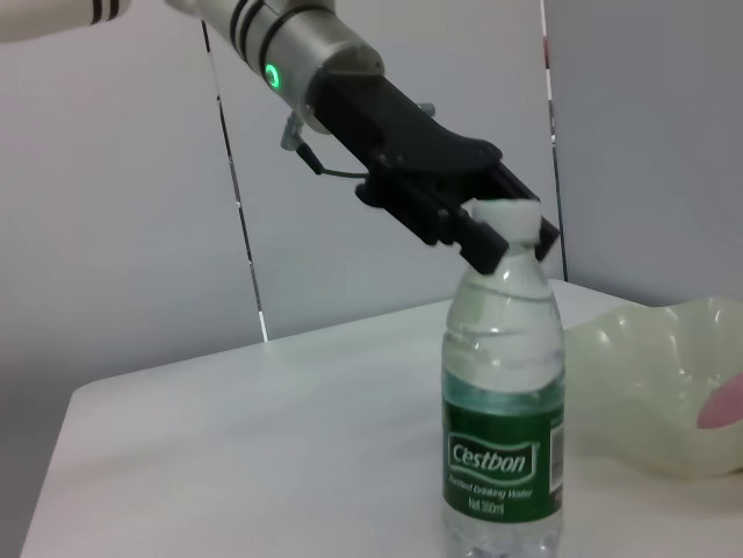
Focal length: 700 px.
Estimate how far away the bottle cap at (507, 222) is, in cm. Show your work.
Actual span ≈ 3.0 cm
Opposite edges: (477, 222), (541, 222)
Span in the image = 541 − 477 = 64 px
Distance from the camera = focal length × actual span ÷ span in the image = 700 × 3.0 ÷ 64 = 32.8 cm
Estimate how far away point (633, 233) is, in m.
0.79
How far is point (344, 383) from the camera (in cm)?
66.6
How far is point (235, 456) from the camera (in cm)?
54.5
